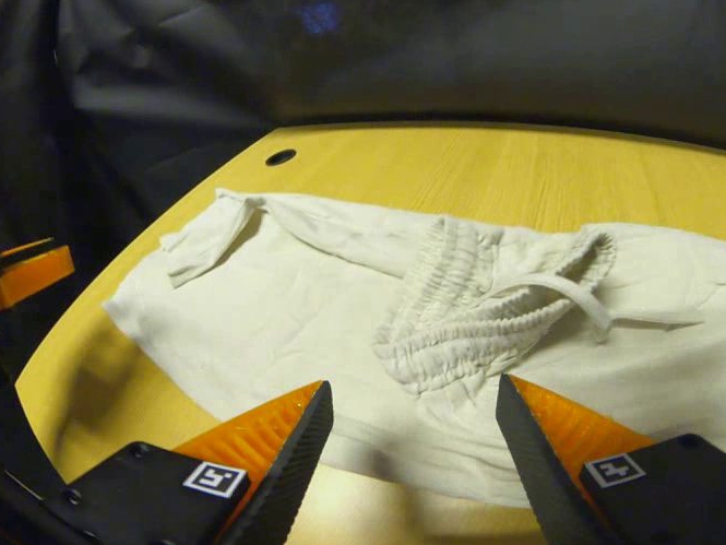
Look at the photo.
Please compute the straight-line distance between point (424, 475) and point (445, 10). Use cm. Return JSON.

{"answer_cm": 55.6}

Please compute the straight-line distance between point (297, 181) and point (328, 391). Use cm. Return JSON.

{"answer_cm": 43.9}

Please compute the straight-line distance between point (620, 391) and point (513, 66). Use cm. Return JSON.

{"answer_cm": 45.3}

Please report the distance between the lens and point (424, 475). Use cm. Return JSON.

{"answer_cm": 16.4}

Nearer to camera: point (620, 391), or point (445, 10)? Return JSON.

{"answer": "point (620, 391)"}

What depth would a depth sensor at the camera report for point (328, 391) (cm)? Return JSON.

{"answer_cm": 14.6}

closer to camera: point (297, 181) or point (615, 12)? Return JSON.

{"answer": "point (615, 12)"}

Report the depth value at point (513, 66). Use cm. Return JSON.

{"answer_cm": 36.1}

